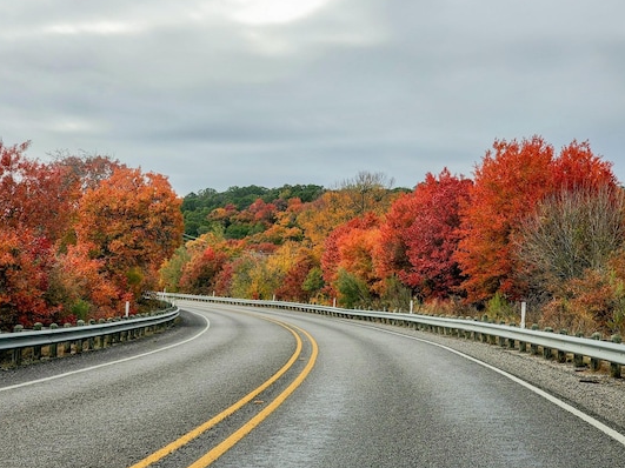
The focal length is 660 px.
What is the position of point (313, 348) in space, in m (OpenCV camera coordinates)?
(0.03, 3.02, 17.43)

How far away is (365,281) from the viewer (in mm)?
50516

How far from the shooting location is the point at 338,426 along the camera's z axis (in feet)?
23.2

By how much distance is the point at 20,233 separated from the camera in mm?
20132

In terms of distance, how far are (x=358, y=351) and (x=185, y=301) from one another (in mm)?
62202

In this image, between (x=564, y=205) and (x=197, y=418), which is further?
(x=564, y=205)

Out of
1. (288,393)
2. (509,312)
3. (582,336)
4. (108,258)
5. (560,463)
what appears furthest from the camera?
(108,258)

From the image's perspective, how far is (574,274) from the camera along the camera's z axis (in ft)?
85.4

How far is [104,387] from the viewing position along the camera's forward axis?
9.78 meters

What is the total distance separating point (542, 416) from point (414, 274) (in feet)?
110

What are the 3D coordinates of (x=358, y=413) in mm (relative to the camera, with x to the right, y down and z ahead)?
(544, 2128, 7864)

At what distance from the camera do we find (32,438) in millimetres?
6236

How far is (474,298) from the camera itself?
35.1 meters

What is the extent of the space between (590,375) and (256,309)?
137ft

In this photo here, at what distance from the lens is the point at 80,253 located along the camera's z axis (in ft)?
94.6

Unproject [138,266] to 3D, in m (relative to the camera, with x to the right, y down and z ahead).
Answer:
(-10.06, 1.87, 38.18)

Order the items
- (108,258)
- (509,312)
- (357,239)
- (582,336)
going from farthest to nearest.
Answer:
1. (357,239)
2. (108,258)
3. (509,312)
4. (582,336)

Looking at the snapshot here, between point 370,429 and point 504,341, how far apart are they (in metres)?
14.2

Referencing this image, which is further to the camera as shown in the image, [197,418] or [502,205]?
[502,205]

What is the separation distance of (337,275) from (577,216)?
93.4 ft

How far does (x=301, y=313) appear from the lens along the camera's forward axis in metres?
49.0

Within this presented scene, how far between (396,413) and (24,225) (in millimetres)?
28349

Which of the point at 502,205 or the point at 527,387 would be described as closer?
the point at 527,387
